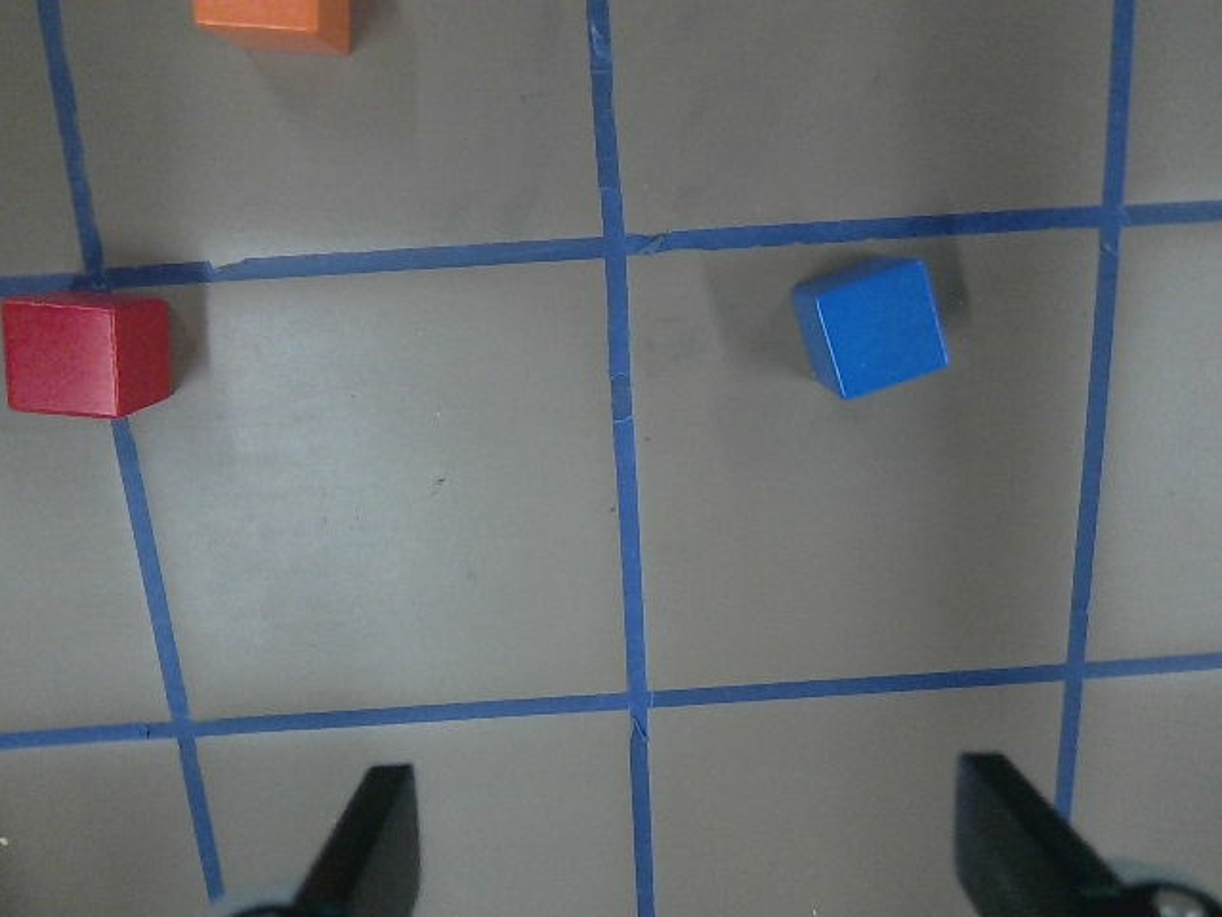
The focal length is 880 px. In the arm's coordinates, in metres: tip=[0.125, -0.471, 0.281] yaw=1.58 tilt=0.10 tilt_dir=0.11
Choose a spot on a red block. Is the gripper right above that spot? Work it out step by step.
Red block: at (86, 354)
Where the gripper would land: (634, 460)
Gap right in the picture: about -0.236 m
Gap up in the picture: about 0.062 m
Picture right, in the arm's axes = (cos(yaw), sin(yaw)) = (cos(1.58), sin(1.58)) = (-0.009, 1.000)
Picture up, in the arm's axes = (-sin(yaw), cos(yaw)) = (-1.000, -0.009)
Move = gap right * picture right + gap up * picture up = -0.236 * (-0.009, 1.000) + 0.062 * (-1.000, -0.009) = (-0.060, -0.237) m
New position = tip + move = (0.125, -0.471) + (-0.060, -0.237) = (0.065, -0.708) m
Distance to move = sqrt((-0.060)^2 + (-0.237)^2) = 0.244 m
Lined up (within 0.02 m)? 0.244 >= 0.02, so no
